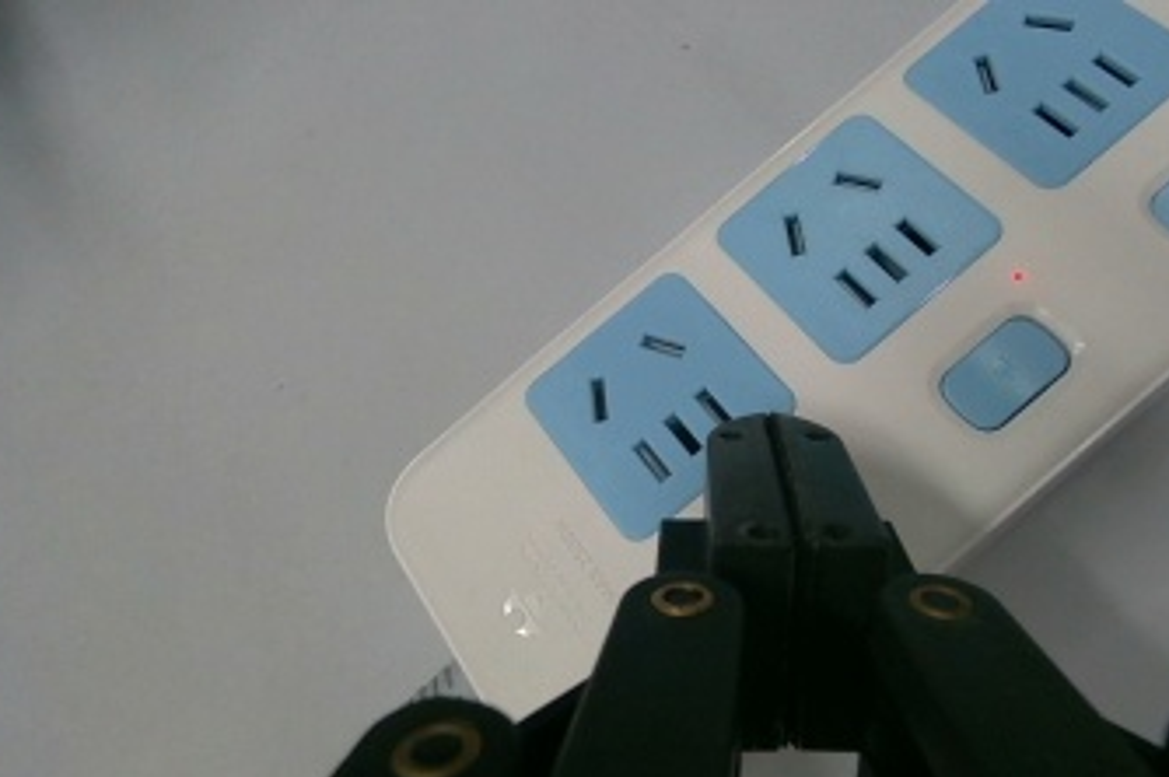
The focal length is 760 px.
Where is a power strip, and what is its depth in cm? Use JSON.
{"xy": [925, 299], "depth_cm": 11.7}
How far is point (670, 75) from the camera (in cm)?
17.9
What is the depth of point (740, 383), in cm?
12.0
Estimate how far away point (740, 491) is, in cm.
8.2
